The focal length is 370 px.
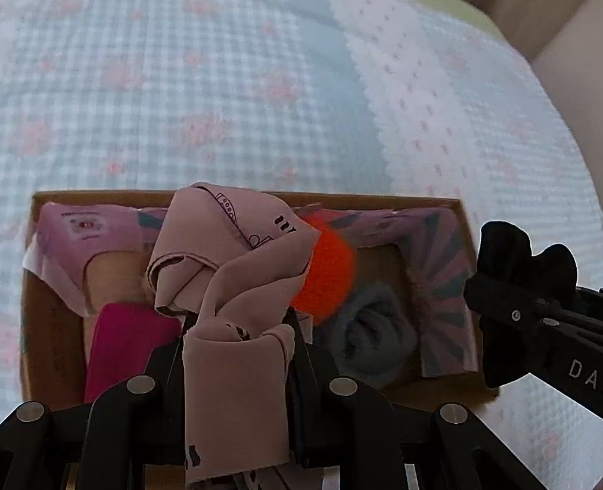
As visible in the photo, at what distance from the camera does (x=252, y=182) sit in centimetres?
34.9

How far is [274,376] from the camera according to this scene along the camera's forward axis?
80 mm

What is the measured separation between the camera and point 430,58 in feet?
1.75

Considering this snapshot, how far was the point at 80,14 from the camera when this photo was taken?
1.174ft

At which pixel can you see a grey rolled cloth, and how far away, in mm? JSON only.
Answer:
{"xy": [367, 330], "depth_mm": 278}

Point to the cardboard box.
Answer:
(52, 337)

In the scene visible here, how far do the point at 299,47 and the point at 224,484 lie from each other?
488mm

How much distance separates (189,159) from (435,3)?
68.6 centimetres

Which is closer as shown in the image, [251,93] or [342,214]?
[342,214]

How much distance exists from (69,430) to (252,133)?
34.5 centimetres

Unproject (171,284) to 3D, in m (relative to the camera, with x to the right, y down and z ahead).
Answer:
(-0.034, 0.010, 0.092)

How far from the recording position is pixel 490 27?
70.9 cm

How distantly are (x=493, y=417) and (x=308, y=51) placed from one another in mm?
506

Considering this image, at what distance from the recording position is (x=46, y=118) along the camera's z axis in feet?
0.98

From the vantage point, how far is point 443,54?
55.2cm

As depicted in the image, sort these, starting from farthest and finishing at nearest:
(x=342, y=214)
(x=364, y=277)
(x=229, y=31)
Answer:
(x=229, y=31) > (x=364, y=277) > (x=342, y=214)

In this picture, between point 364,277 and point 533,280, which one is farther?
point 364,277

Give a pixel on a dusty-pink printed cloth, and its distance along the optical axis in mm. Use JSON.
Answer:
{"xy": [230, 276], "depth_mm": 90}

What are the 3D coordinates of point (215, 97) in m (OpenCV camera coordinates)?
(-0.091, -0.162, 0.370)

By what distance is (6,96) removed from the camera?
0.947ft
